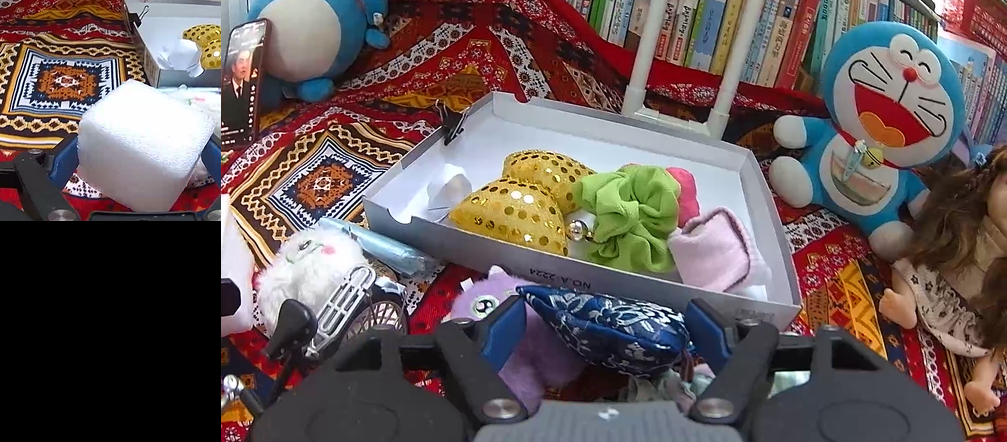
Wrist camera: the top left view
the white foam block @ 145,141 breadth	56mm
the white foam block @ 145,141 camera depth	117mm
